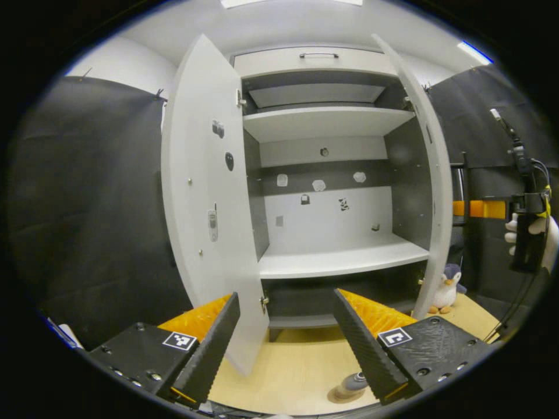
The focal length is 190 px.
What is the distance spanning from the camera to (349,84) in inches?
17.24

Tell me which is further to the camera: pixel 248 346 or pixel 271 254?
pixel 271 254

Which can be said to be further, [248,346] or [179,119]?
[248,346]

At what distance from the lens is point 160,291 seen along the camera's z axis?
2.507 feet

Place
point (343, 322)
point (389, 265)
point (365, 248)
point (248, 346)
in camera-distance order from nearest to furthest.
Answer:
point (343, 322) → point (248, 346) → point (389, 265) → point (365, 248)

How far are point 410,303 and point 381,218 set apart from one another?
0.378 meters

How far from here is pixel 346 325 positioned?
0.099 meters

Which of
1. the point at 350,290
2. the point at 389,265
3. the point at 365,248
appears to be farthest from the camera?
the point at 350,290

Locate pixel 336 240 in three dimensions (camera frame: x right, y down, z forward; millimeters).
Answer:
(213, 131, 659)

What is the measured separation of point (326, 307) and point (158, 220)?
92.7cm

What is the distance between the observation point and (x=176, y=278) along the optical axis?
0.904m

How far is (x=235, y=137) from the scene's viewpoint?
13.94 inches

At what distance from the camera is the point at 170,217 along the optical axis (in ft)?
0.547

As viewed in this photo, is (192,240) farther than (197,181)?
No

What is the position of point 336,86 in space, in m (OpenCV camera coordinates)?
(0.181, -0.460, 0.463)

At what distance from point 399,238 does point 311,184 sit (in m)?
0.391

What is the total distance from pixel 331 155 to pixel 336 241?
1.178 feet

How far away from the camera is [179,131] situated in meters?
0.171

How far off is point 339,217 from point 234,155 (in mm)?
464

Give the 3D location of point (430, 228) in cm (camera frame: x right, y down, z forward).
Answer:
(39.4, 5.5, 36.6)

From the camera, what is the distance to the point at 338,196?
64.7 centimetres

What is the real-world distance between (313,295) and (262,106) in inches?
32.11

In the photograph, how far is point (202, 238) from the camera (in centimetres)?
21.3
